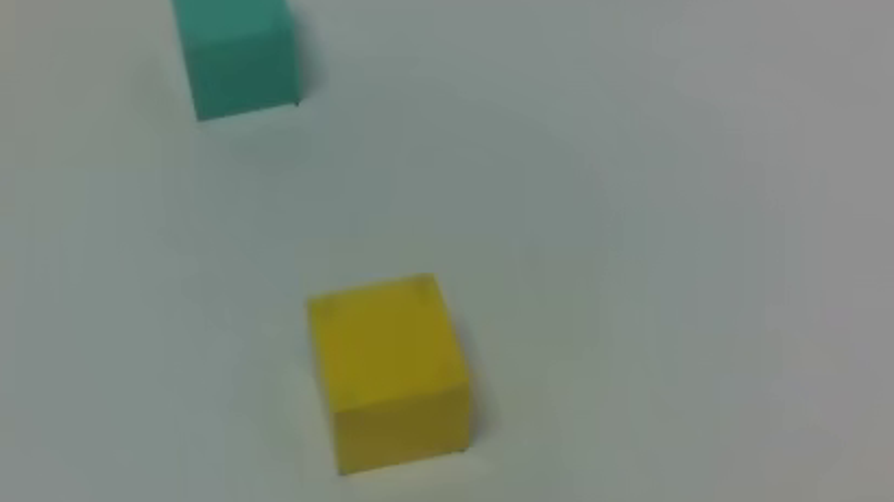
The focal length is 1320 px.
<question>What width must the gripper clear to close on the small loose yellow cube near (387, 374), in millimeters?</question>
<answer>41 mm</answer>
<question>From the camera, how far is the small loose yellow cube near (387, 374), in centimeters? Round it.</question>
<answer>37 cm</answer>
